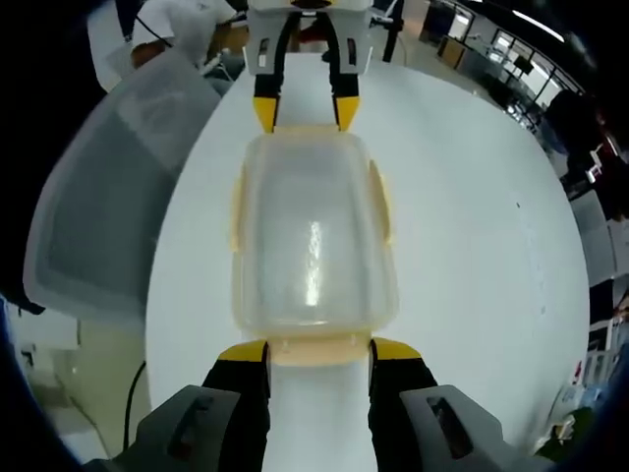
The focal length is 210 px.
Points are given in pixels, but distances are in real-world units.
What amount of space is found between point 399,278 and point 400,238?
0.05 m

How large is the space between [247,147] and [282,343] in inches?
10.06

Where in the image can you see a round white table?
[472,197]

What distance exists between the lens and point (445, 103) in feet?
1.21

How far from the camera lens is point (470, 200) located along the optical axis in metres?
0.25

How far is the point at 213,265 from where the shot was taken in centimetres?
20.1

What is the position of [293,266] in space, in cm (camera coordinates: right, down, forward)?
(-2.1, 2.2, 17.9)

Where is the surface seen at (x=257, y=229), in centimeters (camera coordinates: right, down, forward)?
(-5.7, -1.1, 19.2)

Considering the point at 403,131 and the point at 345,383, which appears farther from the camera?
the point at 403,131

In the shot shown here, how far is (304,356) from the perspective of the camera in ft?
0.34

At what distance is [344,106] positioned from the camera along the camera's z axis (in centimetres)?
15.6

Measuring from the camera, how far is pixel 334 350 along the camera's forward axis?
0.10 m

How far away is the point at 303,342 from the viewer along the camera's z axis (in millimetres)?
106

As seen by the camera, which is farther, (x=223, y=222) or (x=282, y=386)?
(x=223, y=222)

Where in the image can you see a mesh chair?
[108,187]

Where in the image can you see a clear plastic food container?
(313, 236)

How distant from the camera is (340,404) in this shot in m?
0.16

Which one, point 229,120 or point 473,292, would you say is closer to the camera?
point 473,292

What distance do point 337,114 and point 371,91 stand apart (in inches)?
10.87

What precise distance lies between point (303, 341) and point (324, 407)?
11.9 cm
